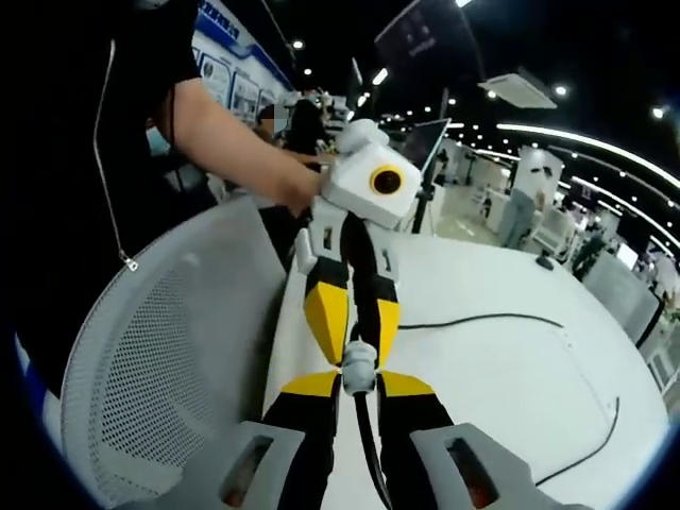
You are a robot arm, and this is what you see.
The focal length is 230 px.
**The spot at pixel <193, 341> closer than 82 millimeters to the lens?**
No.

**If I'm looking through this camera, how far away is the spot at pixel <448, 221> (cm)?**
357.5 centimeters.

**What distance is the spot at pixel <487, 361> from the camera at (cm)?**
27.8 centimeters.

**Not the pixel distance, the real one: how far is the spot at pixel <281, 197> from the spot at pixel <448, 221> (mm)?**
3832 millimeters.

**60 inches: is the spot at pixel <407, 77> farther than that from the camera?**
Yes.

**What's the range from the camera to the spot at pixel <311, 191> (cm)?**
25.2 centimeters.

